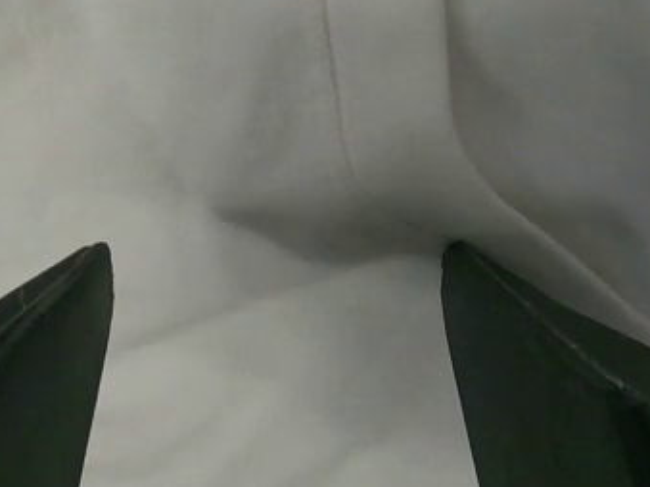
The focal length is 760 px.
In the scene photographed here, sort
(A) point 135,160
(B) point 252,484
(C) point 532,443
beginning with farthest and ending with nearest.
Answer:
(B) point 252,484, (A) point 135,160, (C) point 532,443

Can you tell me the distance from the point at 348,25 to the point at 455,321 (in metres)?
0.058

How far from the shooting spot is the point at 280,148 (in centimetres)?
15.5

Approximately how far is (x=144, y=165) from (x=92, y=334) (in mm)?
51

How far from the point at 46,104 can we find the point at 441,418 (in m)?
0.117

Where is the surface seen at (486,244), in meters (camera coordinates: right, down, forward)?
(0.031, 0.000, 0.149)

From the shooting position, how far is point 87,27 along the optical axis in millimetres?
158

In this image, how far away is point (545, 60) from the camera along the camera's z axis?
12.7 centimetres

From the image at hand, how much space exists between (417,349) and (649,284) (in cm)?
5.0

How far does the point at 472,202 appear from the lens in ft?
0.476

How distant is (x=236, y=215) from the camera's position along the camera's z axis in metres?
0.168

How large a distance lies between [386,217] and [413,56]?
3.4 centimetres

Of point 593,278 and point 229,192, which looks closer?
point 593,278

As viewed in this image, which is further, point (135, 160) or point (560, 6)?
point (135, 160)

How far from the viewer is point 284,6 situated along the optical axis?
139 millimetres

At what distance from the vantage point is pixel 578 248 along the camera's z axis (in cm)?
14.2

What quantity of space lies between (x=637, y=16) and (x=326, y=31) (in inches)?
2.09

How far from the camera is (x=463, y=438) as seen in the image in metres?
0.176

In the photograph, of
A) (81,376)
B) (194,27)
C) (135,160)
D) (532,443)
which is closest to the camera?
(532,443)

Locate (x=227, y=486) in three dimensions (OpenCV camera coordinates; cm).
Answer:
(-2.8, 6.8, 21.9)

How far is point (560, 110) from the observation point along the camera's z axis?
0.428ft

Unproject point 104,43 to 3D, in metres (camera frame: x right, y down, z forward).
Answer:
(-0.048, -0.043, 0.158)

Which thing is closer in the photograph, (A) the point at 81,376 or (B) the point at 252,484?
(A) the point at 81,376
